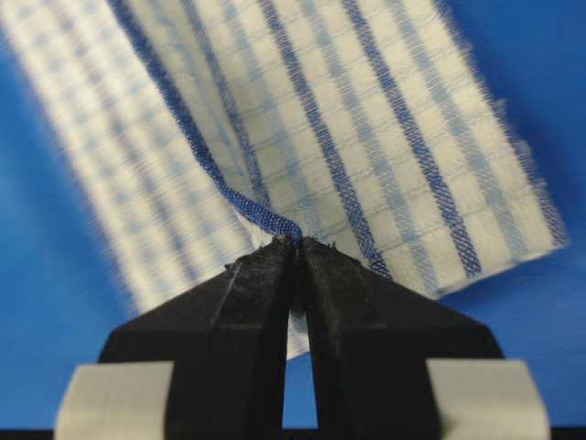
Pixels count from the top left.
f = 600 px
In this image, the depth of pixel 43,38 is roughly 24.8 centimeters.
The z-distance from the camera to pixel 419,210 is 20.5 centimeters.
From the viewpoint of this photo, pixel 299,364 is 21.9 centimeters away.
